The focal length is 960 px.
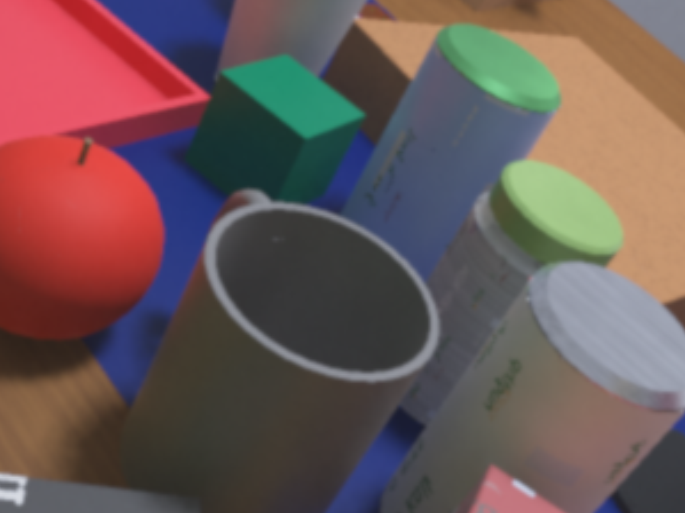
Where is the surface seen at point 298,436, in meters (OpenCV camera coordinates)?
(-0.013, 0.054, 0.294)

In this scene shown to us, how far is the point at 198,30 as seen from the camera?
0.60 m

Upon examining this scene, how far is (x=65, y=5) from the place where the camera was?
21.40 inches

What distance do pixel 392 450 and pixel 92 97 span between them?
0.769ft

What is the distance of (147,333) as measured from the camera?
392mm

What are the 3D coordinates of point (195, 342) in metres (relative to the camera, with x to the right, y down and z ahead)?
(-0.043, 0.026, 0.295)

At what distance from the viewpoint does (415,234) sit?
45.8 cm

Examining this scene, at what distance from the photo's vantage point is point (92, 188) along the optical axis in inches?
13.26

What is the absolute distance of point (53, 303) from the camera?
0.33 m

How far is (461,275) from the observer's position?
1.234ft

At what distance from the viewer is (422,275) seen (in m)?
0.47

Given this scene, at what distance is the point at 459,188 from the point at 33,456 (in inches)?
8.38
